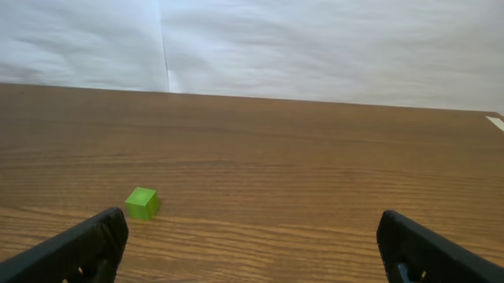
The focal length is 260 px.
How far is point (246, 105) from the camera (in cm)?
59.4
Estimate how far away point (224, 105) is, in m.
0.588
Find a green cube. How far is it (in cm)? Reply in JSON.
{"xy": [142, 201], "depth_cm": 29.9}
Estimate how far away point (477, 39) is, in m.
0.529
